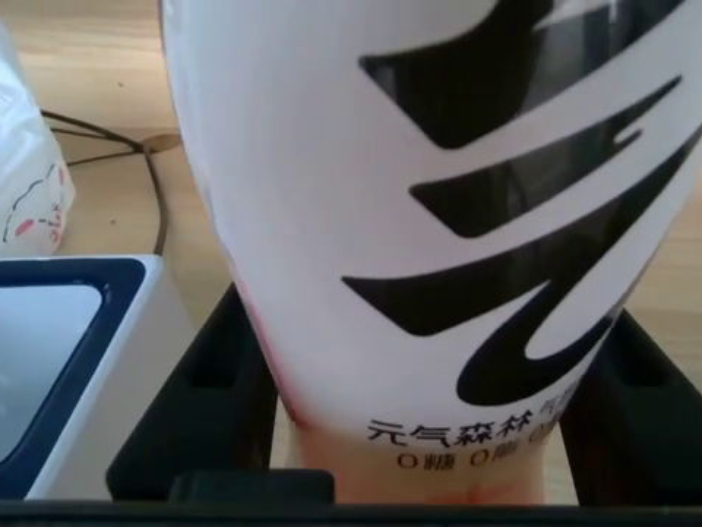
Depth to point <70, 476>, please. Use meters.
0.122
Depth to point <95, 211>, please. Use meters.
0.367
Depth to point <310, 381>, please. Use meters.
0.071
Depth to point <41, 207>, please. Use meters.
0.260
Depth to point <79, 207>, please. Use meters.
0.376
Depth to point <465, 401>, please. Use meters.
0.067
